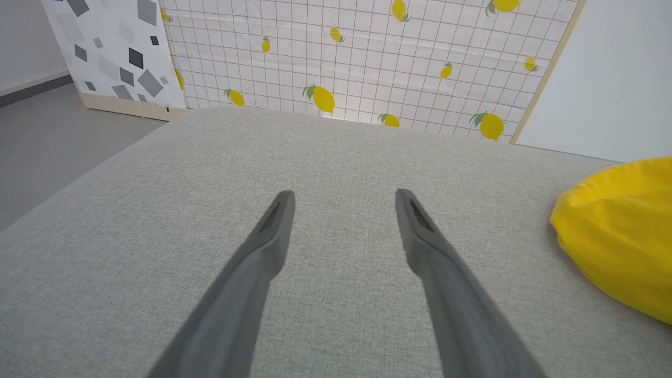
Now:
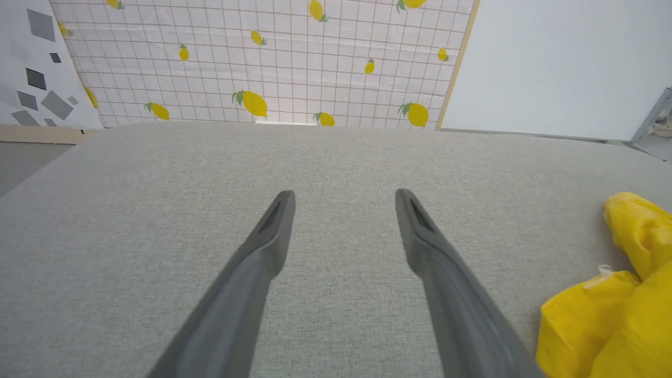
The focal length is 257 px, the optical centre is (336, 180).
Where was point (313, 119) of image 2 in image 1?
[378, 119]
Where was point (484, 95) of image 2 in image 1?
[570, 113]
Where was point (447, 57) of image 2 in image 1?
[535, 67]
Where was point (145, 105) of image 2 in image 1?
[225, 90]
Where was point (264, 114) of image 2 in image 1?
[331, 110]
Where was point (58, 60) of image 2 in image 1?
[156, 43]
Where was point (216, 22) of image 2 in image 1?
[299, 17]
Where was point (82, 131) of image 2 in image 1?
[167, 108]
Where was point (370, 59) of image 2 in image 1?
[448, 63]
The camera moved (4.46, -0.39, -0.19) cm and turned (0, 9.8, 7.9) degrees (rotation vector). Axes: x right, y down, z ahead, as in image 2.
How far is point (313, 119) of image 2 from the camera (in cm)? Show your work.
In image 1: (378, 119)
Lens distortion: small
Without the rotation = (378, 119) rotated by (0, -9.8, -7.9) degrees = (325, 117)
Shift in x = 325 - 313 = 12 px
Pixels from centre = 325 - 336 = -11 px
Depth = (focal length · move right - pixels from centre · move ahead) / shift = (257 · 4.46 - (-11) · (-0.19)) / 12 = (1146.22 - 2.09) / 12 = 1144.13 / 12 = 95.3 cm
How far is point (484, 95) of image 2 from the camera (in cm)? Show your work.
In image 1: (570, 113)
Lens distortion: too large to triangulate
Estimated depth ≈ 110.7 cm
